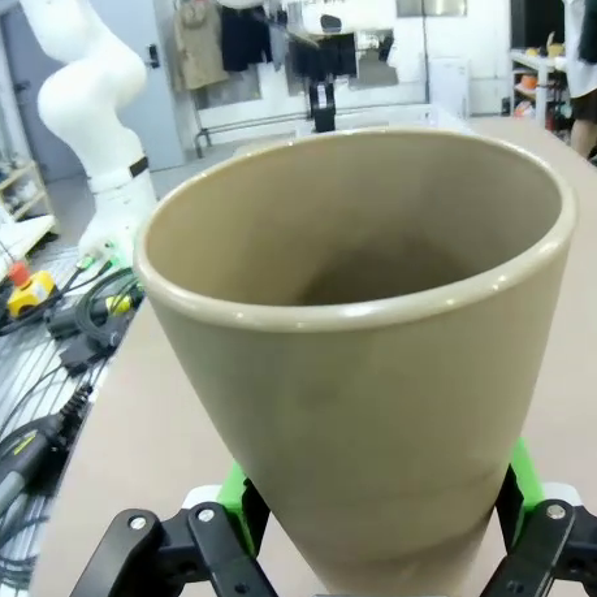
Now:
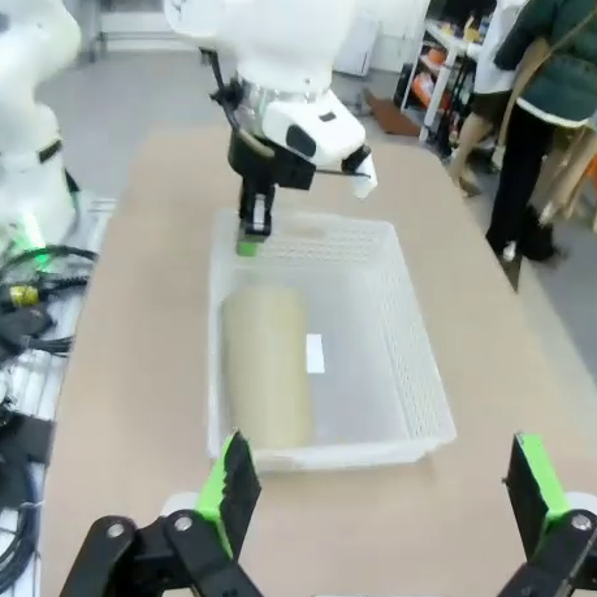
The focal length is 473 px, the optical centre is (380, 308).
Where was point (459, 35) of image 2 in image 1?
[544, 54]
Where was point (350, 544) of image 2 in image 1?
hidden
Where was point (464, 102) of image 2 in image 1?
[568, 116]
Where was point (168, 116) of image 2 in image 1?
hidden
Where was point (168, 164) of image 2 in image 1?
hidden
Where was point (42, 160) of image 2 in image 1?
[133, 175]
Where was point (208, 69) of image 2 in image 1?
hidden
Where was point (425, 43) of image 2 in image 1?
[516, 72]
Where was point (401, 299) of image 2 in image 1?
hidden
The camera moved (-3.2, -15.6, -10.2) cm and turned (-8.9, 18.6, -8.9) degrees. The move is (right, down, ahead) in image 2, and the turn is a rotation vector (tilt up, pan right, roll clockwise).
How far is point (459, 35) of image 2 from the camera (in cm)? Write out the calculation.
Match in image 1: (544, 54)
Lens distortion: too large to triangulate
Depth by eye ≈ 270.1 cm
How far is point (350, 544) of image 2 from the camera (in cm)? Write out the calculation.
Match in image 1: hidden, so can't triangulate
Depth by eye ≈ 38.4 cm
